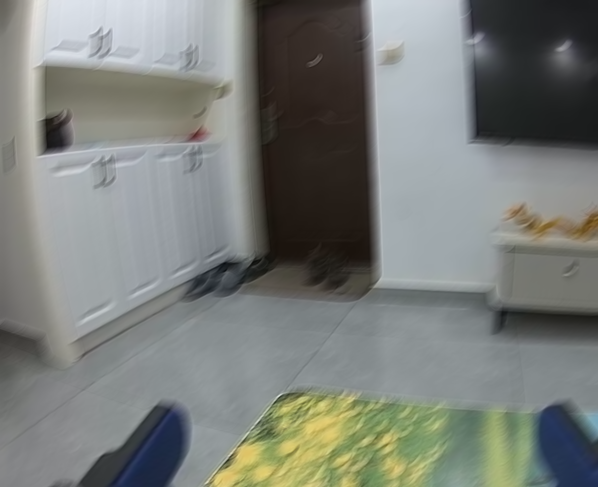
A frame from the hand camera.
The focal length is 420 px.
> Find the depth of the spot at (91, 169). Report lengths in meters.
1.80
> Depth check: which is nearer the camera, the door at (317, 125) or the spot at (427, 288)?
spot at (427, 288)
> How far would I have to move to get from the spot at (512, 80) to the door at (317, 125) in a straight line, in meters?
1.42
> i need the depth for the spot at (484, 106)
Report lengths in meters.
1.69
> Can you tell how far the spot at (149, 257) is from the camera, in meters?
2.20
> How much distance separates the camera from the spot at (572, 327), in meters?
1.57
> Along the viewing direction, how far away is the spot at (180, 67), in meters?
2.35
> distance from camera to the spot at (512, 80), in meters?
1.61
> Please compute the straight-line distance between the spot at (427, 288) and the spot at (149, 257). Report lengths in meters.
1.50
